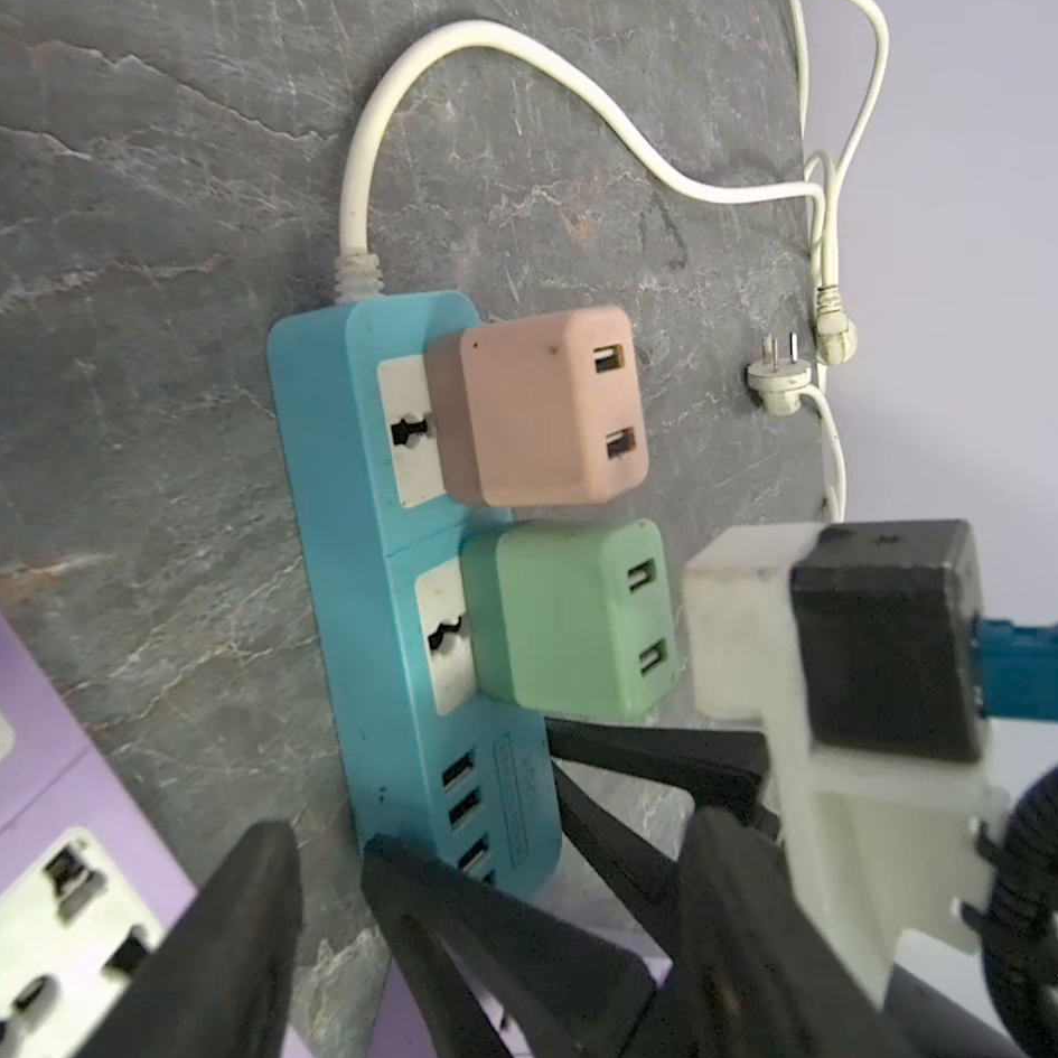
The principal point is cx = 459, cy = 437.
position of the green plug wrt camera, x right, y down, z forward, units centimetres? [2.0, 3.3, 17.4]
